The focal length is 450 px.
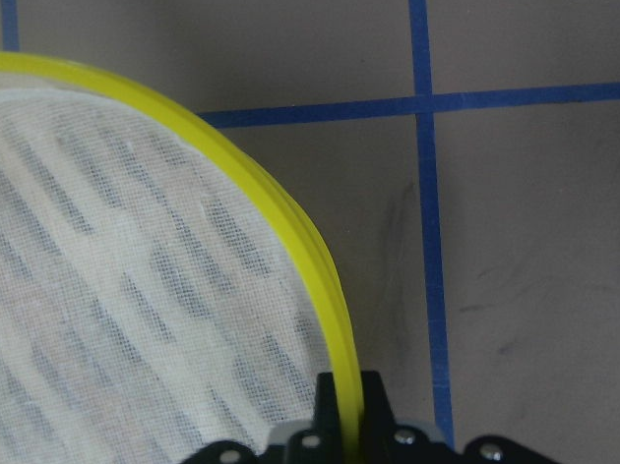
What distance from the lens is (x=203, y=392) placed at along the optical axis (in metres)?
0.166

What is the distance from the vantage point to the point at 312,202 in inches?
10.28

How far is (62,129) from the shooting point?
15.6 centimetres

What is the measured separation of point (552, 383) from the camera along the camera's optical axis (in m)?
0.255

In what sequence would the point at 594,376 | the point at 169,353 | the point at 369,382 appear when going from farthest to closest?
1. the point at 594,376
2. the point at 169,353
3. the point at 369,382

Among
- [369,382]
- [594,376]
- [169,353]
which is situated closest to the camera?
[369,382]

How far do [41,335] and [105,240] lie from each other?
4.4 centimetres

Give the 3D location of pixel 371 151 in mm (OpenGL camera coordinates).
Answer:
(35, 46, -260)

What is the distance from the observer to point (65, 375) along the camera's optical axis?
171 millimetres

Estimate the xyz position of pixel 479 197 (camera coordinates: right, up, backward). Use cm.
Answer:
(9.7, 2.0, -25.7)

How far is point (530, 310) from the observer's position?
0.256 metres

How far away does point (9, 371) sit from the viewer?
170 mm

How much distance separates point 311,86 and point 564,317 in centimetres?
19.5

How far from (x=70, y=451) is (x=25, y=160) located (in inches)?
4.27

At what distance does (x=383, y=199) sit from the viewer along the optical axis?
0.259 metres

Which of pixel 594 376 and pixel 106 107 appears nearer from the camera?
pixel 106 107

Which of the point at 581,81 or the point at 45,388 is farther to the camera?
the point at 581,81

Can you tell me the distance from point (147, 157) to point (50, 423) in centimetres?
10.6

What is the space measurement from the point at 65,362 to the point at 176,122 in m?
0.108

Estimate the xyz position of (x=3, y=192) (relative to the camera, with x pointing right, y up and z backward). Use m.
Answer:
(-0.110, 0.014, -0.164)

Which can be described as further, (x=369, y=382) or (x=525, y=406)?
(x=525, y=406)

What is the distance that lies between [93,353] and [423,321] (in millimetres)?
170

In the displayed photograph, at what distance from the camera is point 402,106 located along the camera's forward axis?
259 millimetres
